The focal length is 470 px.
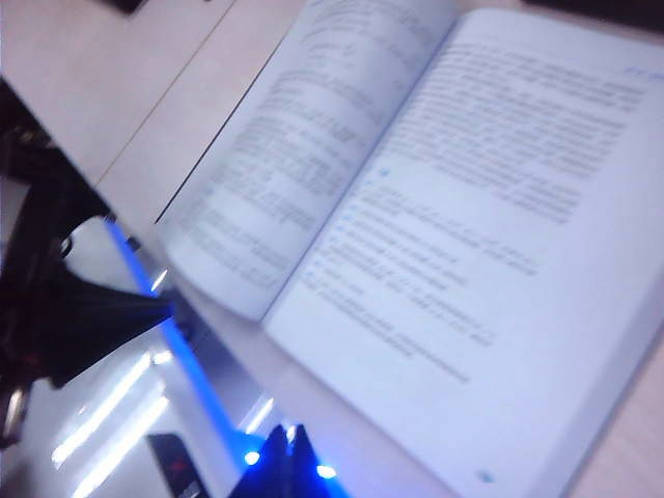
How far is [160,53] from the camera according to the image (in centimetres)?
56.2

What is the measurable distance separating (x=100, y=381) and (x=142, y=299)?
0.117 meters

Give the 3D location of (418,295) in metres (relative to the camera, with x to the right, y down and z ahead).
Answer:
(0.046, 0.027, 0.267)

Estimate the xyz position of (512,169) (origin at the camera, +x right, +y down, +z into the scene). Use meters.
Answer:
(0.099, -0.044, 0.270)

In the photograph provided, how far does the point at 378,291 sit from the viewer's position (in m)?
0.278

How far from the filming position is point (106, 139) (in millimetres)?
550

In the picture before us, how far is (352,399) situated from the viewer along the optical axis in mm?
268

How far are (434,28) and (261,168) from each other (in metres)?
0.149

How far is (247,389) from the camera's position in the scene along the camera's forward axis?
1.039ft

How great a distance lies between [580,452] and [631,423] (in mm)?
25

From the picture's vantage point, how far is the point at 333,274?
29.6 cm

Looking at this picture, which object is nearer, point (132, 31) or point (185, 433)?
point (185, 433)

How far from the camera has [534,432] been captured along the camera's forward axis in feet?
0.725

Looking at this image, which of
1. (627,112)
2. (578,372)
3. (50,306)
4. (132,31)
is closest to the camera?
(578,372)

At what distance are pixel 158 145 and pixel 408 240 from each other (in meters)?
0.324

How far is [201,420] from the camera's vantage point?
0.323m

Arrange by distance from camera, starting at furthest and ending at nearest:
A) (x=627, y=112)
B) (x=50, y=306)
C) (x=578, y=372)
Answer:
(x=50, y=306) > (x=627, y=112) > (x=578, y=372)

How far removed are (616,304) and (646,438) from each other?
0.059 meters

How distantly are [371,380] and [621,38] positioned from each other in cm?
24.4

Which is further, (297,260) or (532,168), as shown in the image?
(297,260)

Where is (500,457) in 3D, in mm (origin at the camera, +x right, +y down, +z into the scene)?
(77, 99, 224)

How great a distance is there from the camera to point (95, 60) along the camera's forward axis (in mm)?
646

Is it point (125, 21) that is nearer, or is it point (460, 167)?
point (460, 167)
